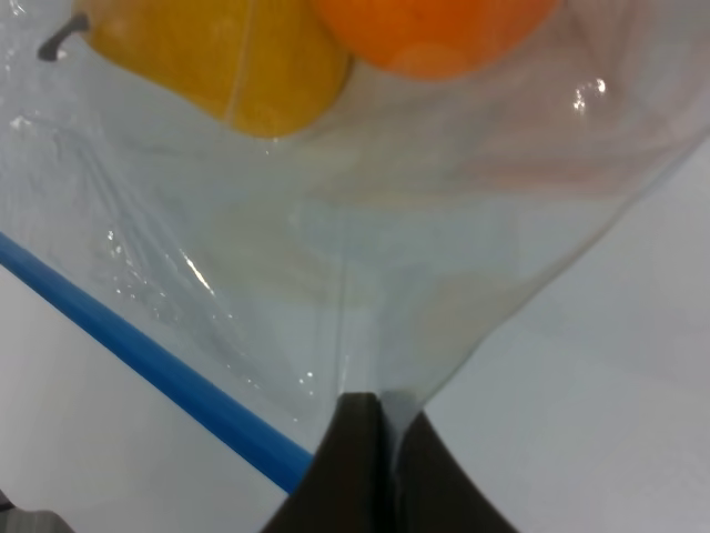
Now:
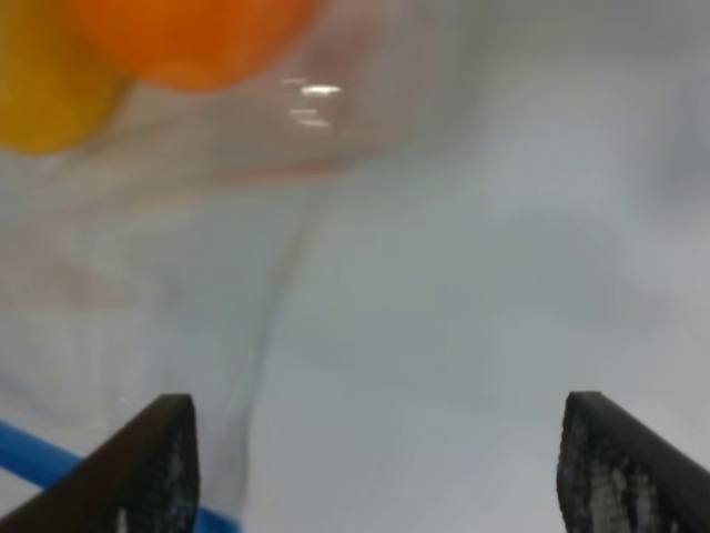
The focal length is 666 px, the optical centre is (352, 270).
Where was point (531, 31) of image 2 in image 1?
out of view
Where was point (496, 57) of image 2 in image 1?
out of view
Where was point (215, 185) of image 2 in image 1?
[465, 172]
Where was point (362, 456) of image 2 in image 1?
[647, 470]
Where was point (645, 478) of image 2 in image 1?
on the gripper
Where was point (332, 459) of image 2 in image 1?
[608, 470]
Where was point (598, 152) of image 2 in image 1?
out of view
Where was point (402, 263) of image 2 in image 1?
[700, 254]
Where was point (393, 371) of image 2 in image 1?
[688, 377]
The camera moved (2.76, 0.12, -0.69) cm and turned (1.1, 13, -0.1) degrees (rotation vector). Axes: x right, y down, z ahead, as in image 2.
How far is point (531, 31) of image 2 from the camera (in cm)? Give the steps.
Same point in image 1: out of view, so can't triangulate
Estimated depth ~ 15.4 cm
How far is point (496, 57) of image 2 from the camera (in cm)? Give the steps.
Same point in image 1: out of view, so can't triangulate
Estimated depth ~ 15.7 cm
